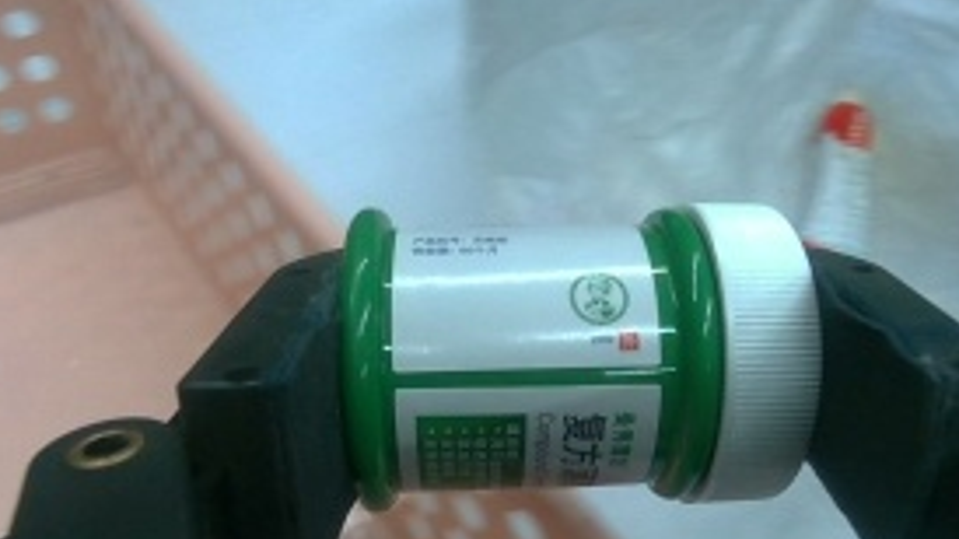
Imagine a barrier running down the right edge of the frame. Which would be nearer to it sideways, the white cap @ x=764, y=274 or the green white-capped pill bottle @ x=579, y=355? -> The white cap
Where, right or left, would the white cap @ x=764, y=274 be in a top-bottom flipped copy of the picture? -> Right
